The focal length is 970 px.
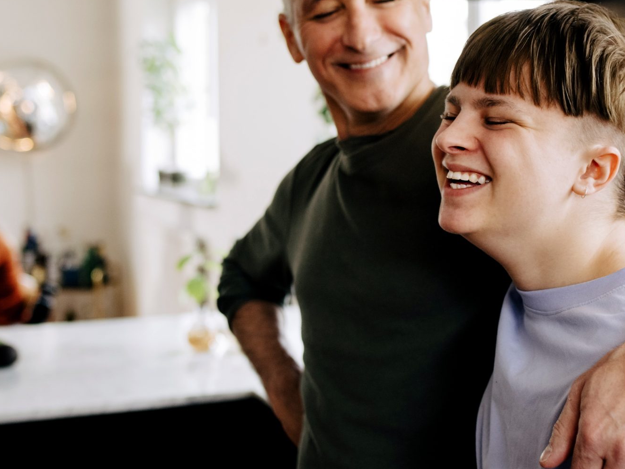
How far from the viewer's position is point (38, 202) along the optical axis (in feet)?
23.1

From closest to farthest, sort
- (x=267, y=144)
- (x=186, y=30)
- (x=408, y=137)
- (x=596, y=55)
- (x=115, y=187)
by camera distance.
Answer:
(x=596, y=55) → (x=408, y=137) → (x=267, y=144) → (x=186, y=30) → (x=115, y=187)

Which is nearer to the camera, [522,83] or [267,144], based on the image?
[522,83]

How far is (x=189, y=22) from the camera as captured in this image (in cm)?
597

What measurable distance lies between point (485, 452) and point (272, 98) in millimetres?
3174

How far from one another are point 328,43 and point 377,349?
15.4 inches

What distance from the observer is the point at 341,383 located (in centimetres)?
122

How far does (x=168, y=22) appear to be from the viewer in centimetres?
629

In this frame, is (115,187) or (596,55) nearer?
(596,55)

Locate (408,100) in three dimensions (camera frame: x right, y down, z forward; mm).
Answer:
(125, -174, 1247)

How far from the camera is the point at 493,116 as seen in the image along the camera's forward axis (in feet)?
2.75

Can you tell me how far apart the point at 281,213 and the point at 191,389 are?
3.35 ft

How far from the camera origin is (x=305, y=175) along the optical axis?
4.82 feet

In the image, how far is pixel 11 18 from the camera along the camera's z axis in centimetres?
690

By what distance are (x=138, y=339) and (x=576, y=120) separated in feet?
7.64

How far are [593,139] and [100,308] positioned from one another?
598cm

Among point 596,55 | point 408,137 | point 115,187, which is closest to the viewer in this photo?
point 596,55

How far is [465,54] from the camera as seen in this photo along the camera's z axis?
901 millimetres

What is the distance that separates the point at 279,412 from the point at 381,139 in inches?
20.8

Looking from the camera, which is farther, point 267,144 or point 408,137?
point 267,144

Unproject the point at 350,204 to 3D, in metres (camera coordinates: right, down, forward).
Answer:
(0.05, -0.04, 1.26)

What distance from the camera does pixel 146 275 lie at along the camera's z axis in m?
6.46

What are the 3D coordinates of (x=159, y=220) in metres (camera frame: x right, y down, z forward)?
(-0.94, -0.09, 5.97)
